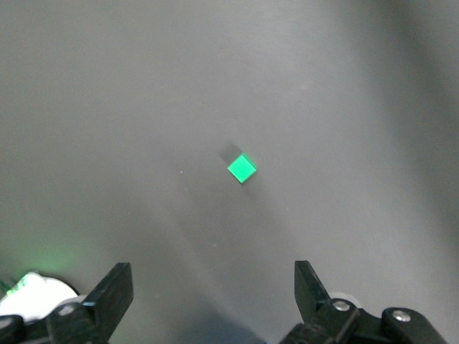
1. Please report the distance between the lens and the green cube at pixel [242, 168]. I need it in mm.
The depth is 481 millimetres.
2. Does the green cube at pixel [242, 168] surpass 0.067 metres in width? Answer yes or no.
no
